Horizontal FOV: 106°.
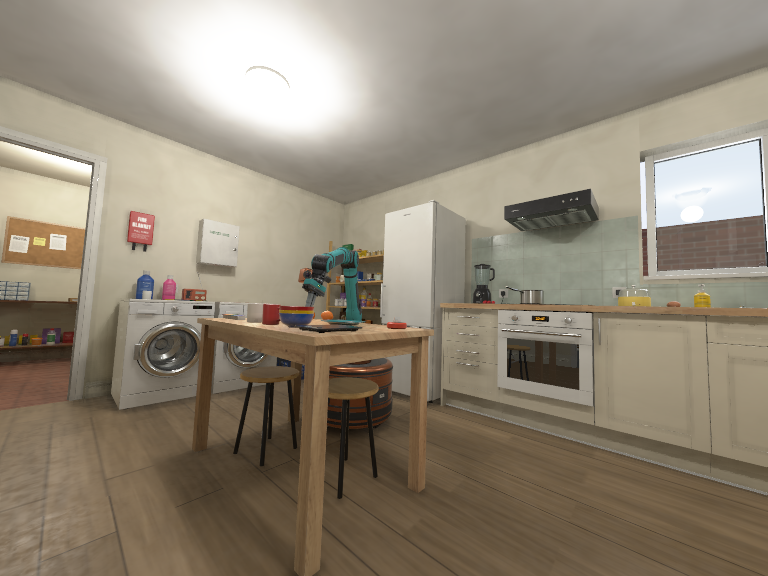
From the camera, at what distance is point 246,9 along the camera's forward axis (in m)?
1.595

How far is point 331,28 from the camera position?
1687 millimetres

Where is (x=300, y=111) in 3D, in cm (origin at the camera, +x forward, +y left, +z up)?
(241.9, 70.1, 148.2)

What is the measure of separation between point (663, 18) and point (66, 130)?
4.229 metres

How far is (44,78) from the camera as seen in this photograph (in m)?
2.152

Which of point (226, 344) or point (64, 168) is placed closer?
point (226, 344)

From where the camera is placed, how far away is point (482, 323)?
2.360 meters

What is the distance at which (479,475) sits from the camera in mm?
1492

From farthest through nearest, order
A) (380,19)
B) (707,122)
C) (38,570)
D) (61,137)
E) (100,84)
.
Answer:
(61,137) → (100,84) → (707,122) → (380,19) → (38,570)

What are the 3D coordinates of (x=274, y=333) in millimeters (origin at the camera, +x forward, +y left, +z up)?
(1079, 410, -170)

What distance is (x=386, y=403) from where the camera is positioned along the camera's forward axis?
6.752ft

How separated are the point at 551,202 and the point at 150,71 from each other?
307.2 cm

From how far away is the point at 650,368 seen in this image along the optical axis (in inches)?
66.07

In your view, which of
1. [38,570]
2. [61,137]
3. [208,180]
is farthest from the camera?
[208,180]

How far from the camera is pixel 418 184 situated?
11.942 ft

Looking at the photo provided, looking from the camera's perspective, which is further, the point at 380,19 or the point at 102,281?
the point at 102,281

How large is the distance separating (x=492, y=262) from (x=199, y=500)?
279.7 cm

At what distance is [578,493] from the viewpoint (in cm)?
137.1

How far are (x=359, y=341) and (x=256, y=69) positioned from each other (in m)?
2.079

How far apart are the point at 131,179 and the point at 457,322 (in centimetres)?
327.0

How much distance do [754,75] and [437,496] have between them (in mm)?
3224

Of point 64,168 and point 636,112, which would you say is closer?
point 636,112

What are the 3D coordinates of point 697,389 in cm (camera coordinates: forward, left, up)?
(154.4, -168.0, -54.4)
